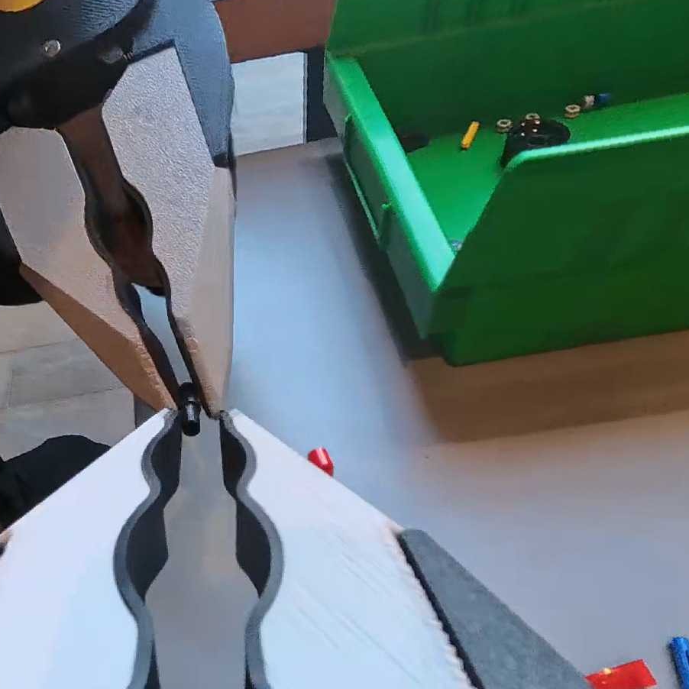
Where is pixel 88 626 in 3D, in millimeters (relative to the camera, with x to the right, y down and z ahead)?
(-32, 36, 69)

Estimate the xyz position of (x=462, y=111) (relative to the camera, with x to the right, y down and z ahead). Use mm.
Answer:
(60, -126, 421)

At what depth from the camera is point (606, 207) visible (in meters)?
0.239

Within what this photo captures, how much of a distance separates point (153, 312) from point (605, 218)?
197 millimetres

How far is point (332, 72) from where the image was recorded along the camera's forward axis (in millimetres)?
375

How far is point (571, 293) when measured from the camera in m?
0.271

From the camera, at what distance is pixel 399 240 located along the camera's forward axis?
28.4 centimetres

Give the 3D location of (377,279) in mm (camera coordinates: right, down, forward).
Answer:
(12, -28, 335)

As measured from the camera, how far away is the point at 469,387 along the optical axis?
28.6 cm

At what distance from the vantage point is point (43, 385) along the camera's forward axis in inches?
46.00

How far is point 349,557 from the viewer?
3.53 inches

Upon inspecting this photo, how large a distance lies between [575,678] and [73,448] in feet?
1.341

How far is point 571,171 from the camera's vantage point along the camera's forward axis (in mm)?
221

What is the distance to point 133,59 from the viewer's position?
185mm
